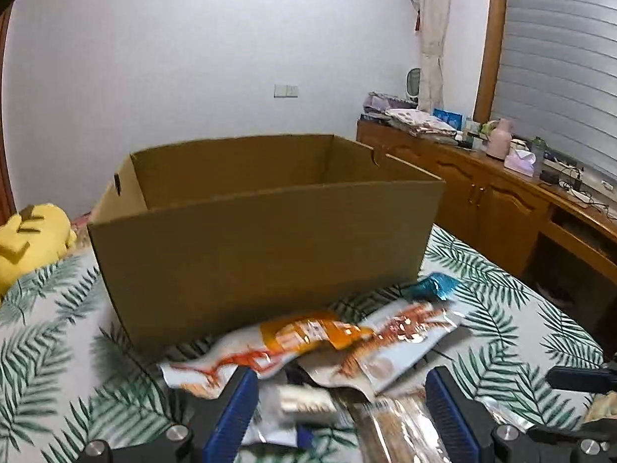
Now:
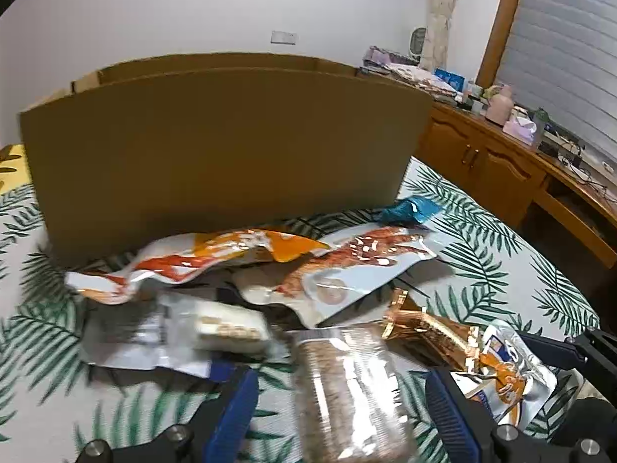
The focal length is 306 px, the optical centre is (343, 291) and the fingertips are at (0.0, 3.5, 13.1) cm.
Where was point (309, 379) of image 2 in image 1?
[376, 439]
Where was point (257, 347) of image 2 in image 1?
[328, 417]
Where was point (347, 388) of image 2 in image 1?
[405, 443]
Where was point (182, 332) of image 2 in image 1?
[270, 412]
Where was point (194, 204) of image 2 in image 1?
[255, 298]
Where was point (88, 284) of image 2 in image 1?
[183, 379]
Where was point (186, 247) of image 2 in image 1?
[257, 339]
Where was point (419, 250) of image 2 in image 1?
[443, 323]
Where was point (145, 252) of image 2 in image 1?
[222, 345]
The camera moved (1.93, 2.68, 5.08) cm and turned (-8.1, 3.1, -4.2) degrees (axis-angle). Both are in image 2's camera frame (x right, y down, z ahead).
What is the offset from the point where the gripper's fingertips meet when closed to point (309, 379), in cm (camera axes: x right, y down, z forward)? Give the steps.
Same point in image 1: (376, 439)
Lens distortion: too large to triangulate
Depth ≈ 13.3 cm
Right of the camera = (x − centre x) × depth ÷ focal length = (309 − 343) × 13.3 ÷ 306 = -1.5 cm
Down from the camera = (y − centre y) × depth ÷ focal length = (379 − 291) × 13.3 ÷ 306 = 3.8 cm
Offset = (right, down, depth) − fingertips = (-1.5, 3.8, 13.3) − (0.0, 3.5, 13.1) = (-1.5, 0.3, 0.2) cm
Is that point where the fingertips would close? yes
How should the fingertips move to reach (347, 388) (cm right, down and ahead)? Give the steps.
Same point in image 1: (405, 443)
Lens distortion: too large to triangulate
Depth ≈ 13.1 cm
Right of the camera ≈ 0.2 cm
Down from the camera ≈ 4.3 cm
Offset = (right, down, depth) − fingertips = (0.2, 4.3, 13.1) − (0.0, 3.5, 13.1) = (0.2, 0.8, 0.0) cm
Is that point where the fingertips would close? yes
